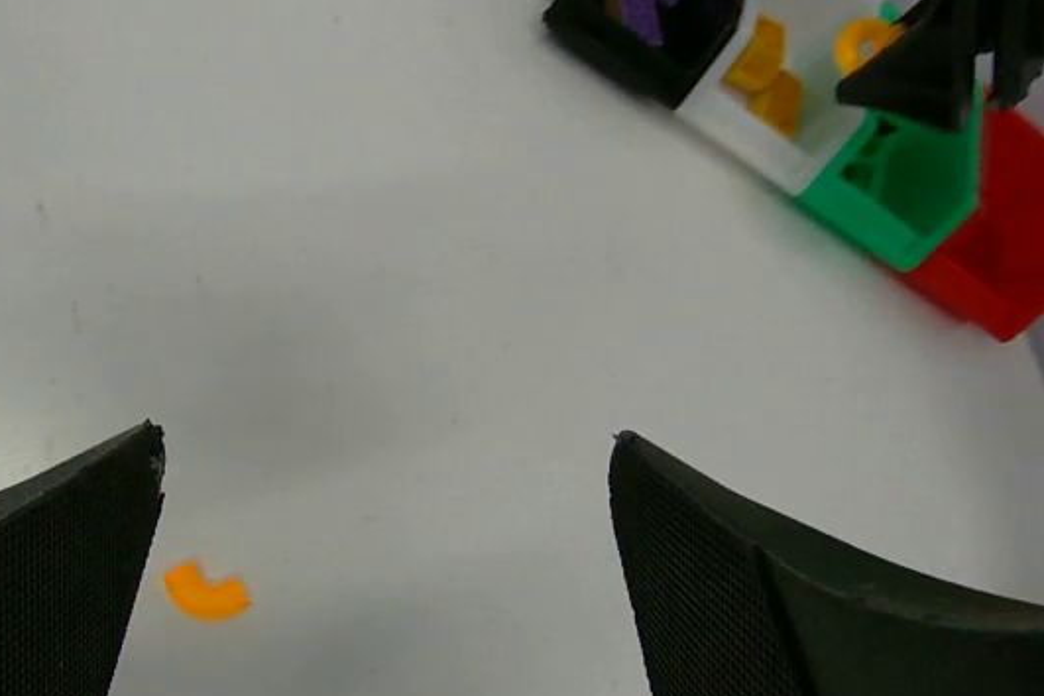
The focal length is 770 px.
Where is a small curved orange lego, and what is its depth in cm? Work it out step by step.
Position in the image: (205, 600)
Edge pixels: (163, 579), (247, 607)
Size in the image = sqrt((247 - 163)^2 + (607 - 579)^2) = 89 px
Real size ≈ 4.3 cm
Distance = focal length * real size / size in the image = 770 * 4.3 / 89 = 37.2 cm
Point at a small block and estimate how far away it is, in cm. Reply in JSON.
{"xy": [759, 61], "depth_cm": 60.0}
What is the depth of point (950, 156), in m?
0.620
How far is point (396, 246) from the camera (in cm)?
46.7
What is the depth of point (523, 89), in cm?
54.2
